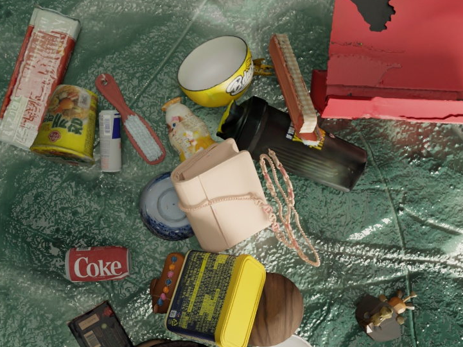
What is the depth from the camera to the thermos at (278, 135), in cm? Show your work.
Edges: (226, 111), (359, 178)
Physical size across the line of sight ≈ 22.6 cm
Size in the image = √((359 − 226)² + (178 − 111)²) = 149 px
Focal length ≈ 590 px
Depth = focal length × physical size ÷ size in the image = 590 × 22.6 ÷ 149 = 89.5 cm
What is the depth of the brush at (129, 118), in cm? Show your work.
Edges: (98, 75), (160, 162)
Physical size across the line of sight ≈ 16.9 cm
Size in the image = √((160 − 98)² + (162 − 75)²) = 107 px
Depth = focal length × physical size ÷ size in the image = 590 × 16.9 ÷ 107 = 93.2 cm
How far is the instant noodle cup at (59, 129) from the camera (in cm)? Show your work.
Edges: (63, 84), (63, 160)
Physical size across the line of sight ≈ 11.8 cm
Size in the image = 160 − 84 = 76 px
Depth = focal length × physical size ÷ size in the image = 590 × 11.8 ÷ 76 = 91.6 cm
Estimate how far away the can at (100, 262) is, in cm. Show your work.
Edges: (65, 265), (129, 262)
Physical size across the line of sight ≈ 10.0 cm
Size in the image = √((129 − 65)² + (265 − 262)²) = 64 px
Depth = focal length × physical size ÷ size in the image = 590 × 10.0 ÷ 64 = 92.2 cm
